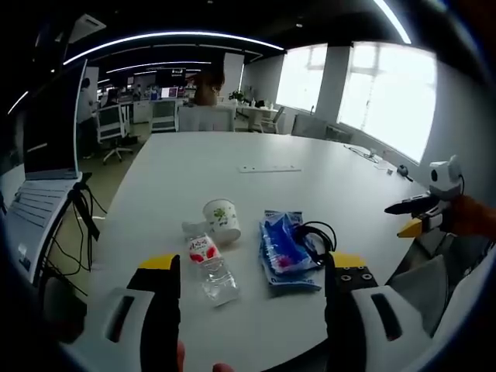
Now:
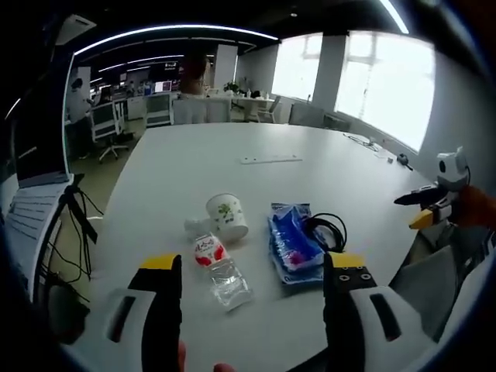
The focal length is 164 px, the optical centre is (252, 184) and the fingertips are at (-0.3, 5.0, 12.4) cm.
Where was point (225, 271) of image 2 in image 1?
[216, 268]
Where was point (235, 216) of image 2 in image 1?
[229, 220]
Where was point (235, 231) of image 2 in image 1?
[228, 234]
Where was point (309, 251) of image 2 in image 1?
[296, 255]
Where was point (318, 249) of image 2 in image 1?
[305, 254]
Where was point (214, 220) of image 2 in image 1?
[209, 223]
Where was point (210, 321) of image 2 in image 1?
[199, 314]
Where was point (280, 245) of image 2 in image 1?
[269, 249]
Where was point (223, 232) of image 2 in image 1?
[217, 234]
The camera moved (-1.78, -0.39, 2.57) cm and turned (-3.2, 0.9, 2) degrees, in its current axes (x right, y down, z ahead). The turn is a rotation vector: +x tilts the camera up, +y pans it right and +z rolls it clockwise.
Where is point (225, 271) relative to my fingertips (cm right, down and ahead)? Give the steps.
In image 1: (216, 268)
Lens distortion: too large to triangulate
Estimated depth: about 21.3 cm
Right of the camera: about -4.0 cm
Down from the camera: about 12.6 cm
From the fingertips = (right, down, depth) - fingertips = (-4.0, 12.6, 21.3) - (-0.3, 5.0, 12.4) = (-3.7, 7.6, 8.9) cm
Between the fingers? no
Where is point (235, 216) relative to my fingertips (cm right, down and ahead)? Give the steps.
In image 1: (229, 220)
Lens distortion: small
Without the rotation = (229, 220) rotated by (3.2, -0.9, -2) degrees = (228, 211)
Shift in x = 228 - 235 = -7 px, too small to triangulate
Estimated depth: about 29.5 cm
Right of the camera = (x - centre x) * depth / focal length = (235 - 252) * 29.5 / 164 = -3.1 cm
Down from the camera = (y - centre y) * depth / focal length = (216 - 184) * 29.5 / 164 = 5.8 cm
From the fingertips = (right, down, depth) - fingertips = (-3.1, 5.8, 29.5) - (-0.3, 5.0, 12.4) = (-2.8, 0.8, 17.1) cm
Between the fingers? no
